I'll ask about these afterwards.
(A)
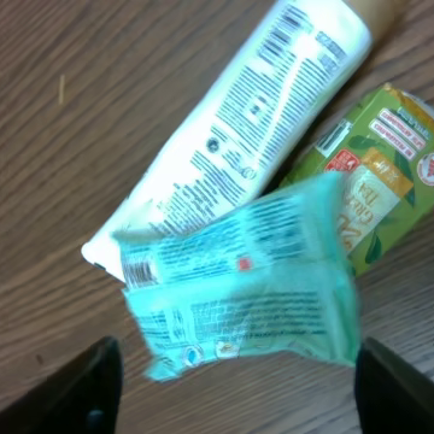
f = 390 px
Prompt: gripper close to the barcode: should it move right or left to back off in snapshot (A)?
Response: left

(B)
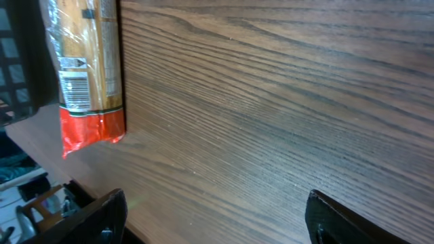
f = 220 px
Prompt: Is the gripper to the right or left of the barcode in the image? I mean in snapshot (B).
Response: right

